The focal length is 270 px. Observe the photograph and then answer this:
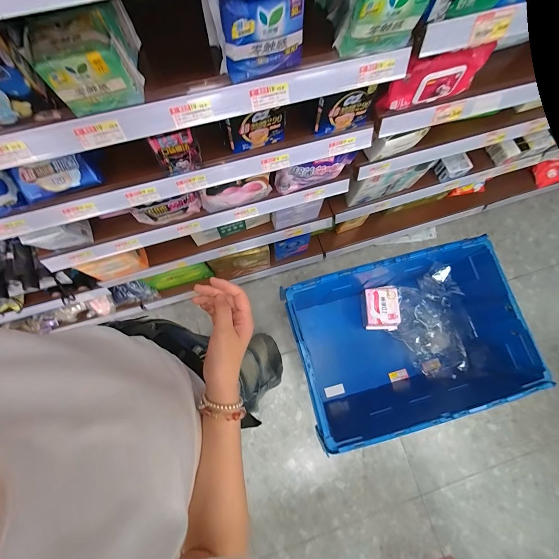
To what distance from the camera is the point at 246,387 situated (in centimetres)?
50.3

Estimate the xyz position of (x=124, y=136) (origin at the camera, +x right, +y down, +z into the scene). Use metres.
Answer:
(-0.246, -0.229, 0.438)

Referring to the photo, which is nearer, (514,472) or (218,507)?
(218,507)

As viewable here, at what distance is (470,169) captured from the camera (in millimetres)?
1039

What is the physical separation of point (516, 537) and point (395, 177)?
1619 mm

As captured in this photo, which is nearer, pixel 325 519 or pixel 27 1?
pixel 27 1

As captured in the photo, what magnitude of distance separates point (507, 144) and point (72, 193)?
1372 millimetres

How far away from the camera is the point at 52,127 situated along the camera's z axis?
40.3 centimetres

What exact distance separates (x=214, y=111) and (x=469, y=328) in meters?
0.90

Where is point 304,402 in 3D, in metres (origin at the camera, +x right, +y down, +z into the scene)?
(0.124, 0.600, 1.347)

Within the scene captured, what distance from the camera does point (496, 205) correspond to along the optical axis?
1423 millimetres

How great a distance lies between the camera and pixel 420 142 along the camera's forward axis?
2.493ft

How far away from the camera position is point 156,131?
0.45m

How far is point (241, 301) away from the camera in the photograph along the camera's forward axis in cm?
36.3

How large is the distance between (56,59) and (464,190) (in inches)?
61.92

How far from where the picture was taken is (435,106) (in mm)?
599

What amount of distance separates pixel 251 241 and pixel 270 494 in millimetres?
1147

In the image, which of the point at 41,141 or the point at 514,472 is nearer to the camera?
the point at 41,141

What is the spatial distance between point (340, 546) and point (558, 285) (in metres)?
1.68

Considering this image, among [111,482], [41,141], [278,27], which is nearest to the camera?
[111,482]

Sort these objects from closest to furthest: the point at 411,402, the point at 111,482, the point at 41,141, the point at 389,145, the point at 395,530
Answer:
the point at 111,482
the point at 41,141
the point at 389,145
the point at 411,402
the point at 395,530

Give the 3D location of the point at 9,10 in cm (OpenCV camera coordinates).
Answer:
(-25.9, -25.8, 26.3)

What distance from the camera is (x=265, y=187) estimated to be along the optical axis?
71.5 cm
